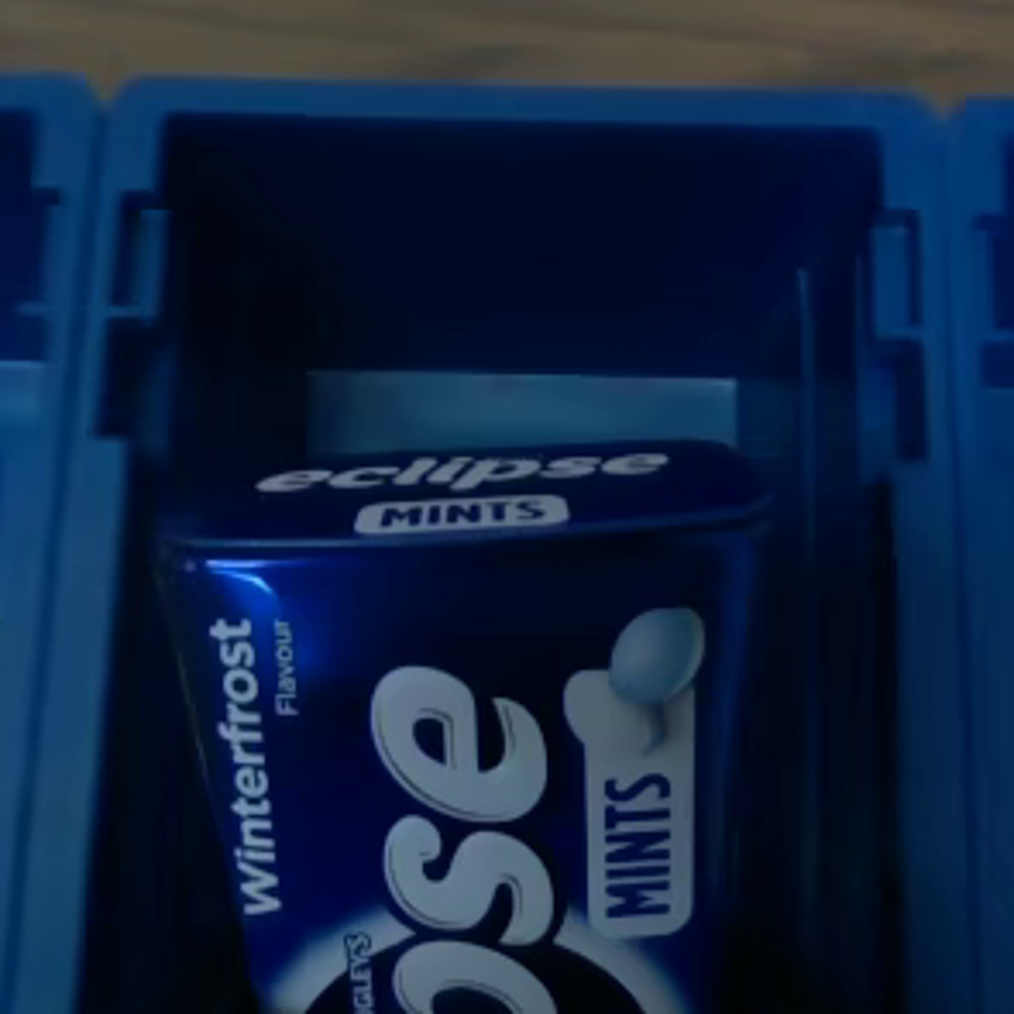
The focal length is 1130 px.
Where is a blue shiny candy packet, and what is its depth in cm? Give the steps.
Position in the image: (462, 616)
Edges: (214, 807), (723, 807)
Apparent size = 723 - 214 = 509 px
Actual size ≈ 3.2 cm
Distance from the camera = focal length · actual size / apparent size = 1130 · 3.2 / 509 = 7.1 cm
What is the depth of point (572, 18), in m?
0.230
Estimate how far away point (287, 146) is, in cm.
14.3
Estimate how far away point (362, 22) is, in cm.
23.1
